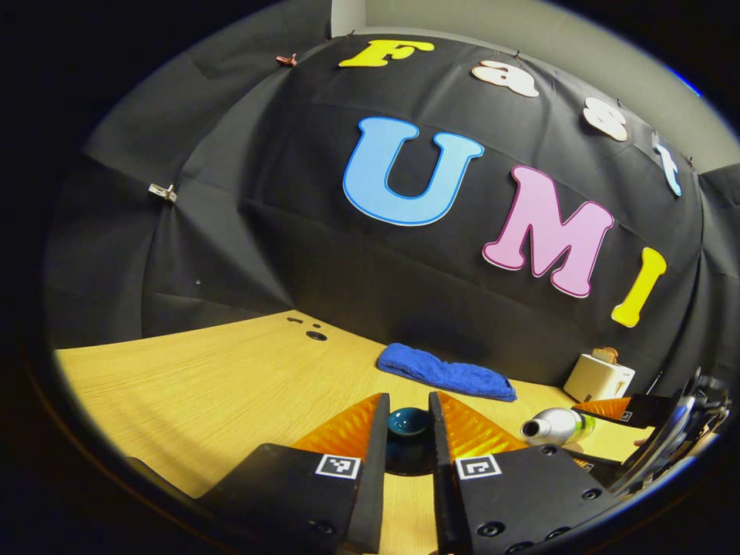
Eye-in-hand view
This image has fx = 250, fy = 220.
Of the lid located at (409, 422) and the small white box located at (598, 377), the one farther from the camera is the small white box.
Comparing how far the folded blue towel located at (446, 372) and point (411, 234) are from the camera, the farther is point (411, 234).
The estimated distance from point (411, 234) to the folded blue towel located at (446, 372) is 41.0 cm.
